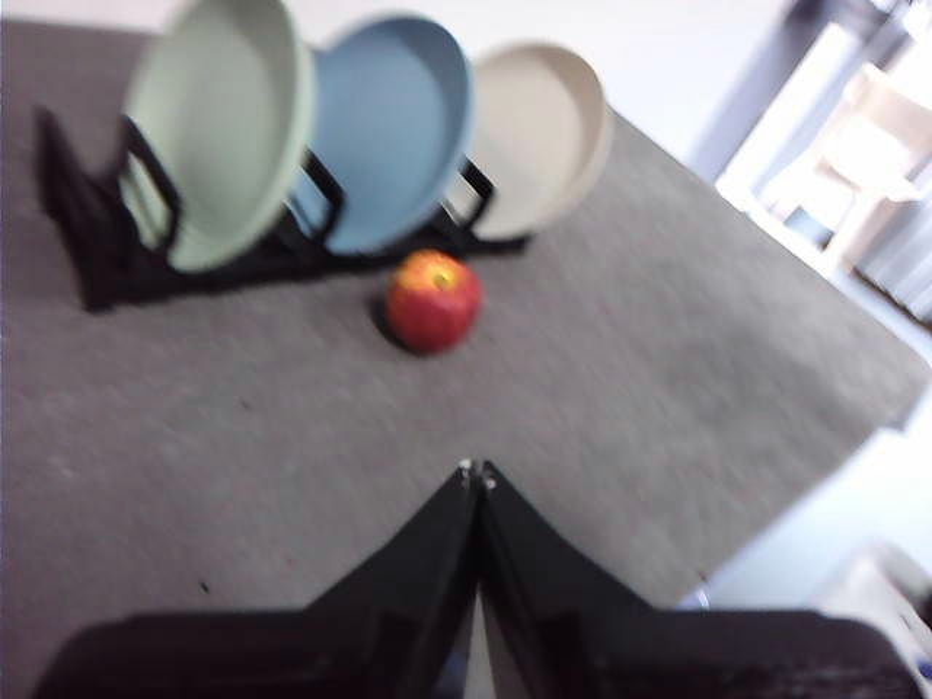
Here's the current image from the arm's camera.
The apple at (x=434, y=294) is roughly 67 millimeters across.
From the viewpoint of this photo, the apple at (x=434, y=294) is 472 millimeters away.
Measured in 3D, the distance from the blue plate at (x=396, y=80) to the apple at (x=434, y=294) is 187 millimeters.
